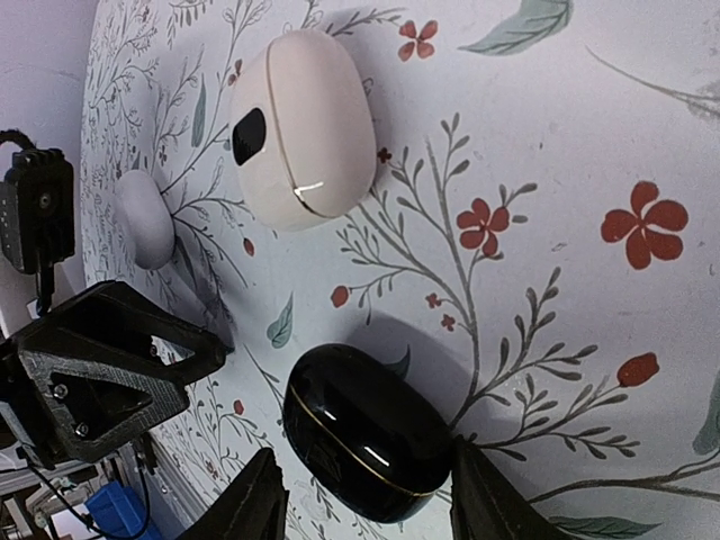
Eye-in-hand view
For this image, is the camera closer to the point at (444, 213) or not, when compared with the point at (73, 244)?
Yep.
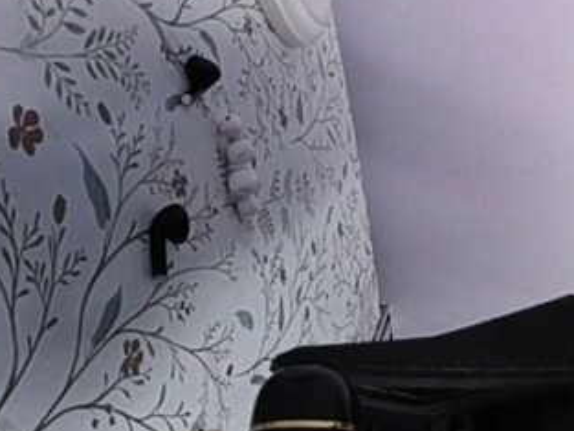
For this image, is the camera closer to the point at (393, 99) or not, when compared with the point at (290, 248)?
Nope.
